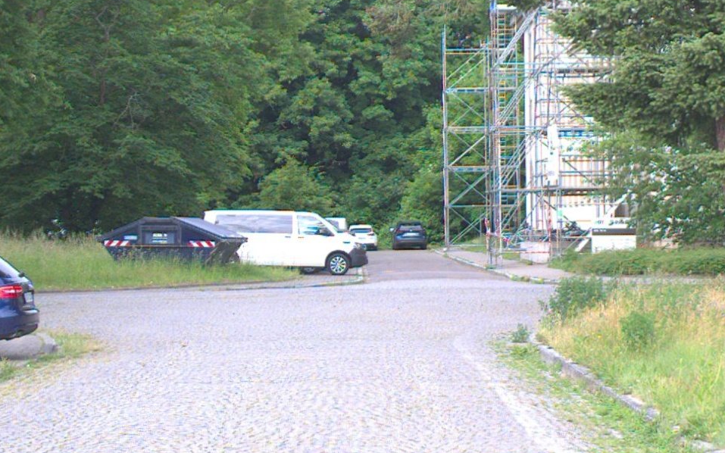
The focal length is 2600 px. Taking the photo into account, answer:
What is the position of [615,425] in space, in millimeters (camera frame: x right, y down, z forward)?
(2083, 1630, 21368)

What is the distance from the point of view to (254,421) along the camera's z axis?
2037cm

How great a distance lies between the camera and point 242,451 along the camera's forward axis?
688 inches

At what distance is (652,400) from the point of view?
2203 cm

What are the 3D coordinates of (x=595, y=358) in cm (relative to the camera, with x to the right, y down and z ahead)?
(252, 143, 2818)

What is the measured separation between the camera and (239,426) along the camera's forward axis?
772 inches

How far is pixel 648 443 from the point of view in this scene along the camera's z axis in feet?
64.2

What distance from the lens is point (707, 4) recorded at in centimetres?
3731

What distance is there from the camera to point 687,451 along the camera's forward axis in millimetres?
18068

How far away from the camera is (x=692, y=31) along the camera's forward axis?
37767 mm

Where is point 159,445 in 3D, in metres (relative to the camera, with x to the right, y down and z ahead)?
(-1.41, 1.51, 18.04)

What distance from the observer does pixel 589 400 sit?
2368 centimetres
